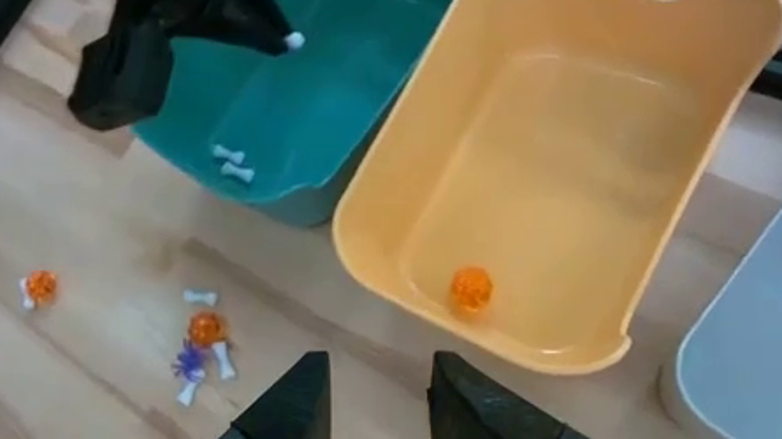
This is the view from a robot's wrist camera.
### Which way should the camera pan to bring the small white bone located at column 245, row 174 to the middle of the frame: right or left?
left

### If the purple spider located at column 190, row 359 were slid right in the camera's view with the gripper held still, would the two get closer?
yes

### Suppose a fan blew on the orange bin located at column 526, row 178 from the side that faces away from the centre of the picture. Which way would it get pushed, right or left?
left

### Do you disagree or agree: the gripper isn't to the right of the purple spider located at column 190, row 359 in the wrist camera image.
disagree

